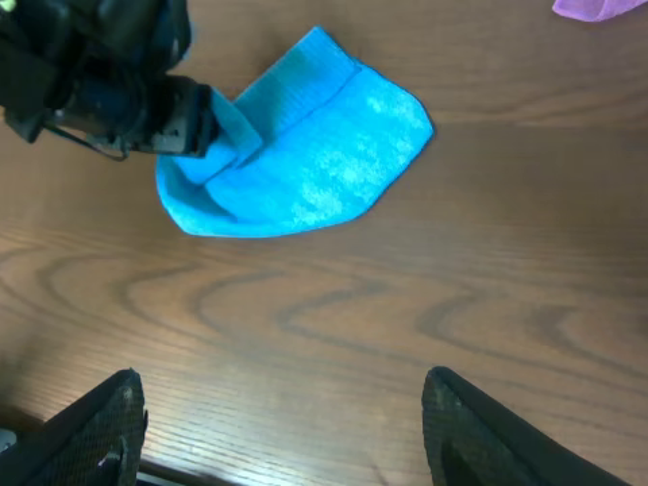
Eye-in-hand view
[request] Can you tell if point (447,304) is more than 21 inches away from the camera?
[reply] no
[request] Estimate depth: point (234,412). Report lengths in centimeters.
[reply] approximately 41.5 centimeters
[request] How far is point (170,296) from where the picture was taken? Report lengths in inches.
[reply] approximately 18.3 inches
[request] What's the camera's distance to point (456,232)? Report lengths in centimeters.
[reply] approximately 43.6 centimeters
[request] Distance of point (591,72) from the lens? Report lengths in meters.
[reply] approximately 0.467 meters
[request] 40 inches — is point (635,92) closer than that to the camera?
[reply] yes
